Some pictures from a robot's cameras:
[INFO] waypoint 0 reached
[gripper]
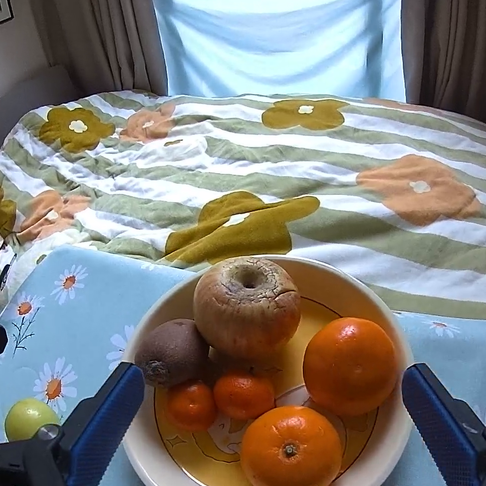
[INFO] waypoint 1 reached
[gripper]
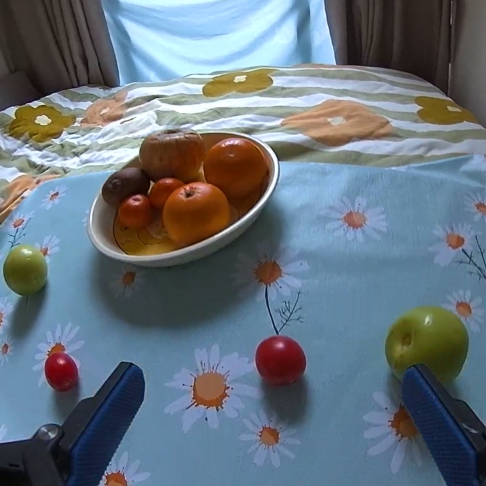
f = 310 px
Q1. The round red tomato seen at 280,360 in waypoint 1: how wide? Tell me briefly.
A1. Around 0.031 m, I'd say.

